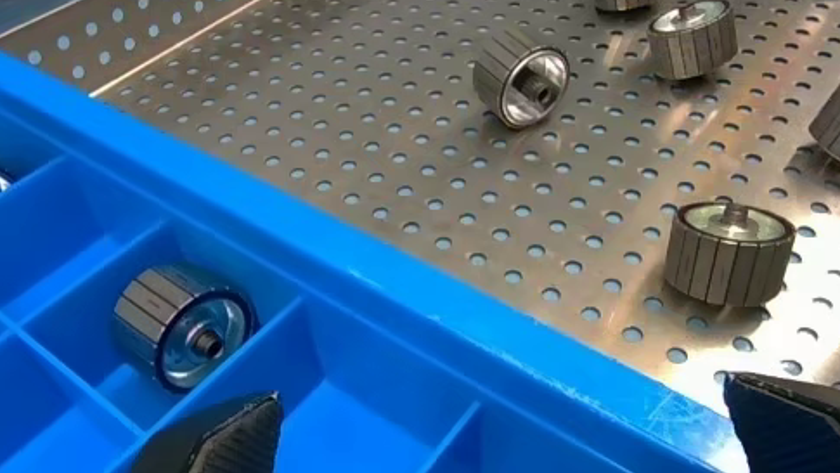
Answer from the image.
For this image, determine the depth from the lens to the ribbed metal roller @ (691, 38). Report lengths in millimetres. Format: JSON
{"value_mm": 317}
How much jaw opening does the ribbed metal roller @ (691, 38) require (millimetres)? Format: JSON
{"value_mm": 39}
